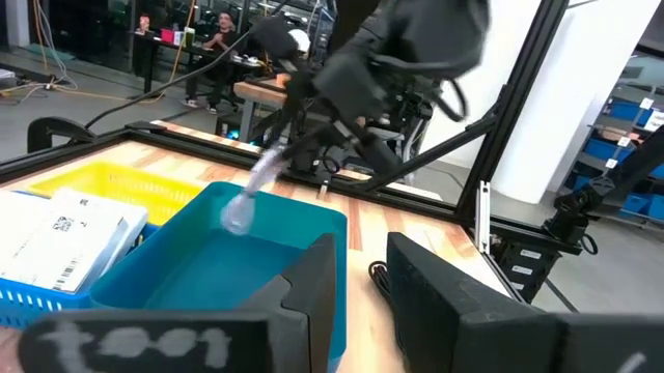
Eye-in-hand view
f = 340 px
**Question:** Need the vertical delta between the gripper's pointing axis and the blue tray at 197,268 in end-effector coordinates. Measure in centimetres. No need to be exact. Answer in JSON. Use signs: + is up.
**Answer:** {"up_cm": -16}

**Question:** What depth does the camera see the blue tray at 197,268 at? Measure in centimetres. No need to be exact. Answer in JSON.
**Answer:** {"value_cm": 38}

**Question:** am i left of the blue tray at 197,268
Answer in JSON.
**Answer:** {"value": false}

